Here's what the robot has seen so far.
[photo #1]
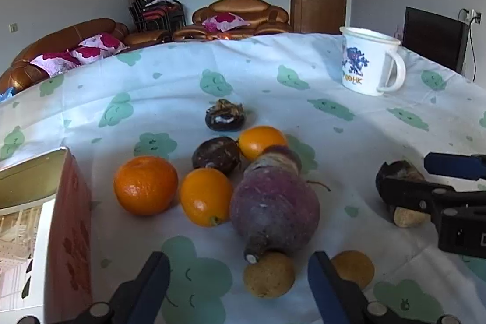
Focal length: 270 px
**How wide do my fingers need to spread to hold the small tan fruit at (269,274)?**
Around 1.1 inches.

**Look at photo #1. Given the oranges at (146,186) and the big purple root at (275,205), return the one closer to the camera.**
The big purple root.

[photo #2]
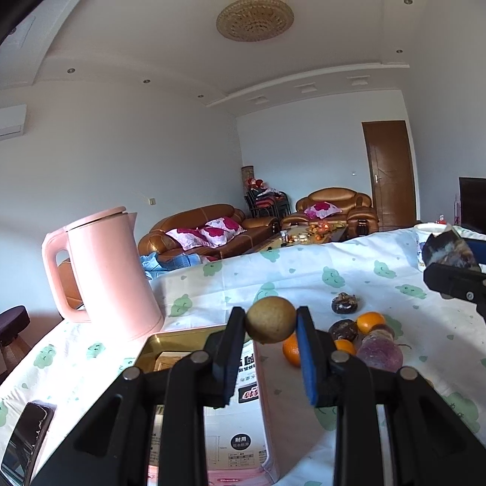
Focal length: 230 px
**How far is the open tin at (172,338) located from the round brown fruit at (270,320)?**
Around 9.4 inches.

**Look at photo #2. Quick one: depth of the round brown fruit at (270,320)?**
Around 4.2 inches.

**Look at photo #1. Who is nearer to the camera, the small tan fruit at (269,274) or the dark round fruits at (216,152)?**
The small tan fruit.

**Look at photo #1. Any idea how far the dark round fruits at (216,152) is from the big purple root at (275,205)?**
Around 3.5 inches.

